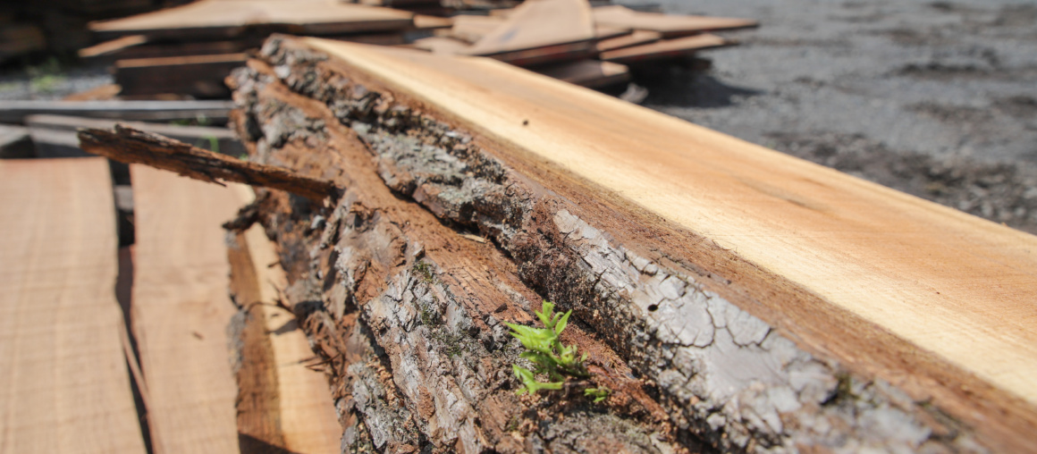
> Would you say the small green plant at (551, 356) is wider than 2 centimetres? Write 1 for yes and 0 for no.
1
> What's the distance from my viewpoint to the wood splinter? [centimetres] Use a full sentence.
From where the picture was taken, the wood splinter is about 50.9 centimetres away.
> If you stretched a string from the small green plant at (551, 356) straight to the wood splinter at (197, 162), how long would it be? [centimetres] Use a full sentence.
The distance of the small green plant at (551, 356) from the wood splinter at (197, 162) is about 31.5 centimetres.
